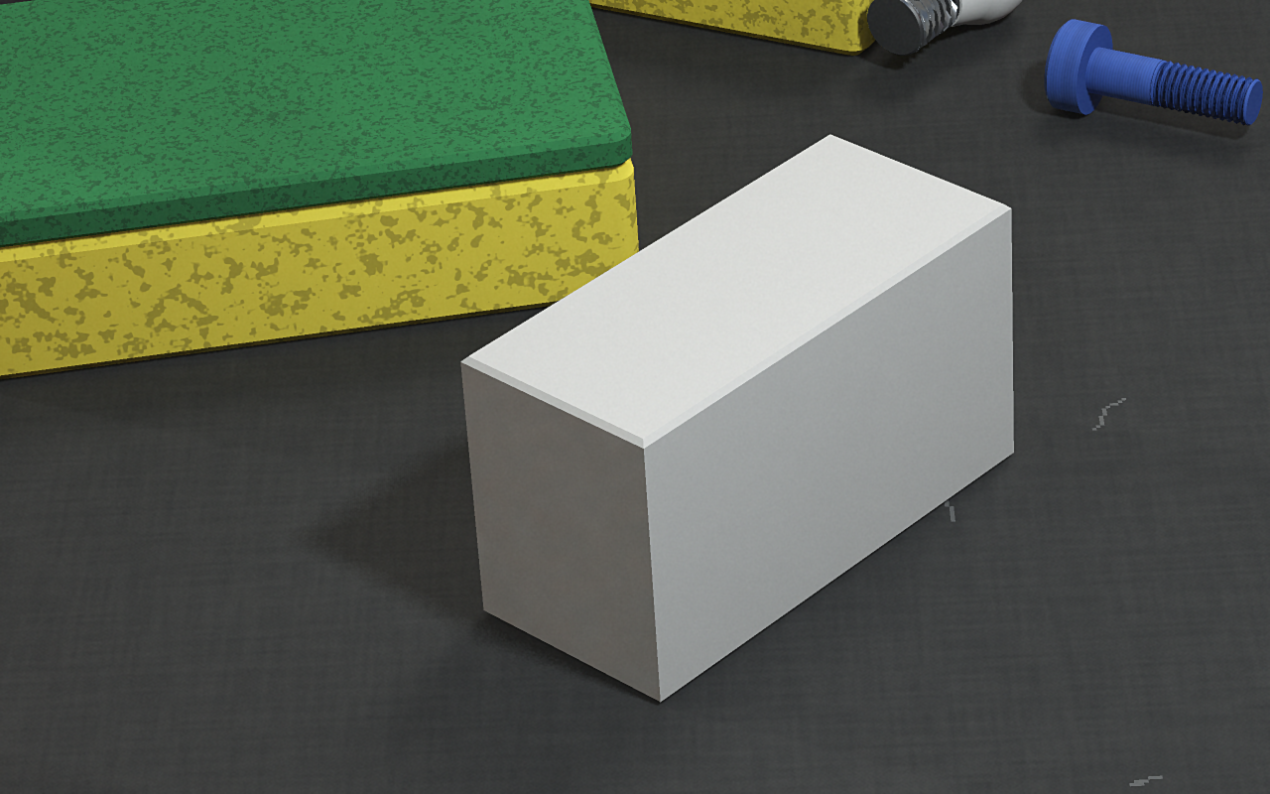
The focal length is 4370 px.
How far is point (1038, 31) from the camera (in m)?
0.759
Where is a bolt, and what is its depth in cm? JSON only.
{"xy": [1139, 78], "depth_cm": 72.3}
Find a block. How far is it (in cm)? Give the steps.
Location: (740, 412)
Opposite edges: (481, 587), (1010, 214)
Span in the image = sqrt((1010 - 481)**2 + (587 - 214)**2) = 647 px
Real span ~ 9.2 cm
Distance from the camera = focal length * real span / span in the image = 4370 * 9.2 / 647 = 62.1 cm
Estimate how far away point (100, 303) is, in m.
0.677
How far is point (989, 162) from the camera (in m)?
0.723
